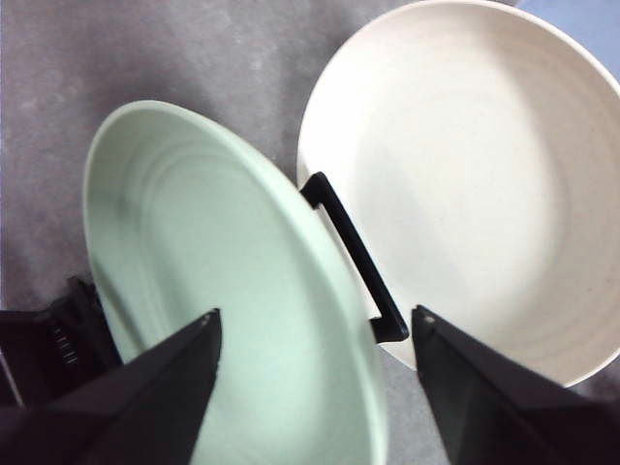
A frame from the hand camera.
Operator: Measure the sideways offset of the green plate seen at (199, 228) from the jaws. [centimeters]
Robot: left 5.4
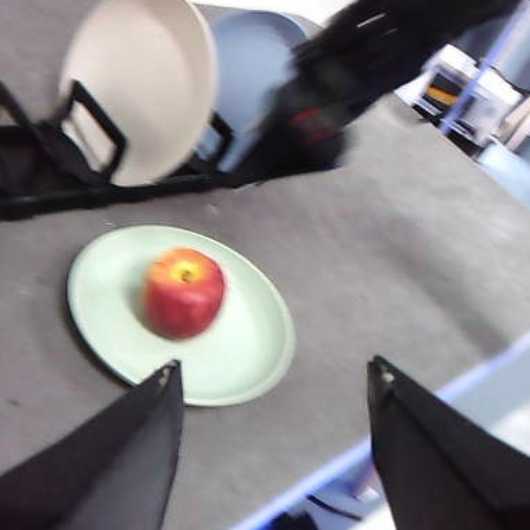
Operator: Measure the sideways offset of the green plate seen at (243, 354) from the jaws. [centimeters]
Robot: left 3.0
